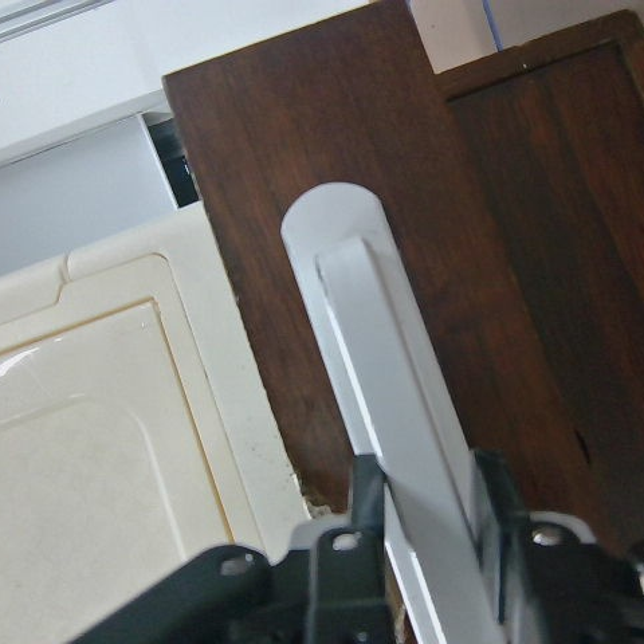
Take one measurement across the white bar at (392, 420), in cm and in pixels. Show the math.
Real size ≈ 2.7 cm
Endpoints: (349, 435), (450, 401)
Apparent size = √((450 − 349)² + (435 − 401)²) = 107 px
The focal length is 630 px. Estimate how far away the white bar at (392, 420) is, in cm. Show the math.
Depth = focal length × real size / apparent size = 630 × 2.7 / 107 = 15.9 cm
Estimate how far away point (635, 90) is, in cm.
27.1
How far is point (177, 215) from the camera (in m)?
0.277
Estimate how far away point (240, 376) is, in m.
0.266
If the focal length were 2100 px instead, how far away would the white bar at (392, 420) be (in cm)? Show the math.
Depth = focal length × real size / apparent size = 2100 × 2.7 / 107 = 53.0 cm
